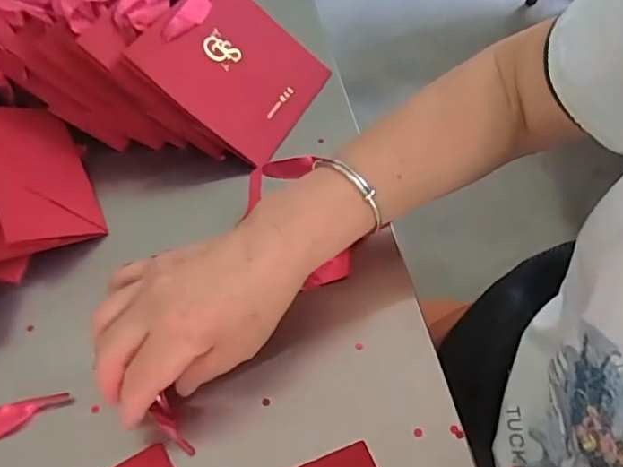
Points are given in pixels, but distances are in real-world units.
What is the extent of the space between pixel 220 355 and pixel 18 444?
0.508 feet

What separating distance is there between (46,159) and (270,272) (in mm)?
248

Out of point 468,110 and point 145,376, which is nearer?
point 145,376

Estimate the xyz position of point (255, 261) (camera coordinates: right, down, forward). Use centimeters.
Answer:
(-3.2, 1.6, 31.8)

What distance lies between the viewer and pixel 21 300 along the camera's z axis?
16.20 inches

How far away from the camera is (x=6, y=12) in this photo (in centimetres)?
44.2

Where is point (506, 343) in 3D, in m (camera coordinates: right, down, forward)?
(0.150, 0.085, 0.420)

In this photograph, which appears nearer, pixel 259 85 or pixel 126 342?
pixel 126 342

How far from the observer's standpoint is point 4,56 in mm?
446

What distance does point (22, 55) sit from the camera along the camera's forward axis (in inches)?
17.33

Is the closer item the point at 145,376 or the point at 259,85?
the point at 145,376

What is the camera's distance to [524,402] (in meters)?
0.376

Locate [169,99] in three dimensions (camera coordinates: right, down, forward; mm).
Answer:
(-114, -107, 445)

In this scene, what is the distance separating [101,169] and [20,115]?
0.076 metres

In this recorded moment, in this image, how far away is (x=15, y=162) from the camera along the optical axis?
0.437 meters

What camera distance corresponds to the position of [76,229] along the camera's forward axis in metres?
0.419

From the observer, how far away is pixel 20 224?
0.406 meters

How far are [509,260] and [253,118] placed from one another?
1.065ft

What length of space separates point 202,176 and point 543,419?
335 millimetres

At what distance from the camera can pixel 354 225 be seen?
13.26 inches

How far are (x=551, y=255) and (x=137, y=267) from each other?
0.328 m

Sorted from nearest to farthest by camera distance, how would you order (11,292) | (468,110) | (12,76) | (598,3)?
(598,3) → (468,110) → (11,292) → (12,76)

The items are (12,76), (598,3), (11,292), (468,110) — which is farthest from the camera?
(12,76)
